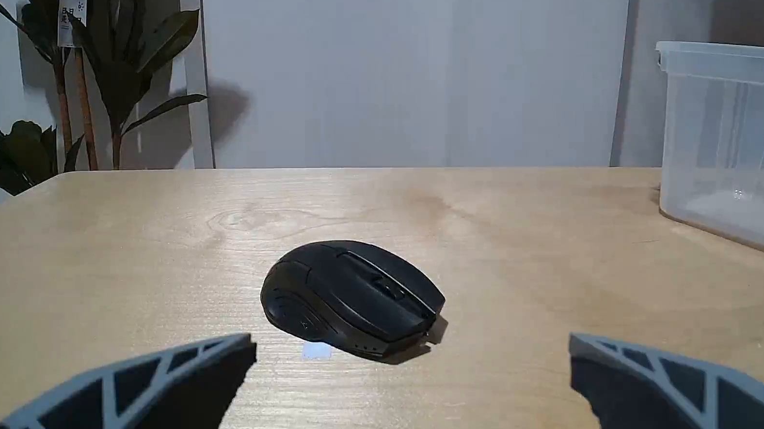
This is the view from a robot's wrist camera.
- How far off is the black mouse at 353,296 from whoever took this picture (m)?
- about 0.237 m
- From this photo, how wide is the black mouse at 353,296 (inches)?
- about 2.4 in
